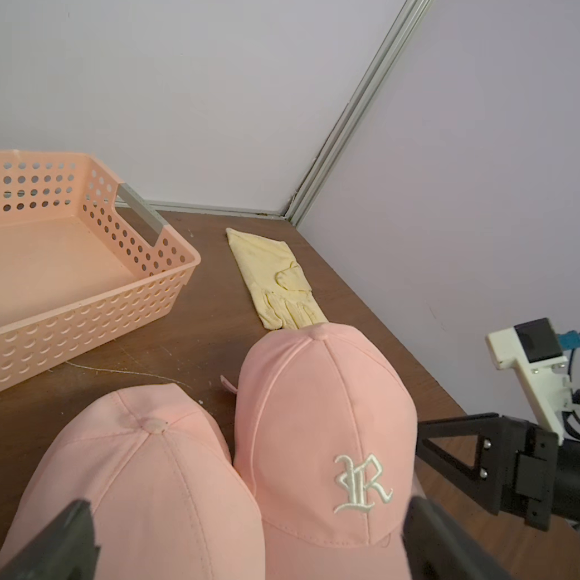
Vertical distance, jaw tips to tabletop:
8.4 inches
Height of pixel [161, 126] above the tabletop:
4.5 inches
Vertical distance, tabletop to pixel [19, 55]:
6.0 inches
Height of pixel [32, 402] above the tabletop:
0.0 inches
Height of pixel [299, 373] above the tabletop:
5.5 inches
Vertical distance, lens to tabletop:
11.9 inches
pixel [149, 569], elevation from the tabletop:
4.1 inches
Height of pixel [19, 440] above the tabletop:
0.0 inches
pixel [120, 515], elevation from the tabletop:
4.2 inches
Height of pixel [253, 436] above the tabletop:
3.7 inches
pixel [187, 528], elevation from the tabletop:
4.3 inches
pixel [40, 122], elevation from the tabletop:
3.4 inches
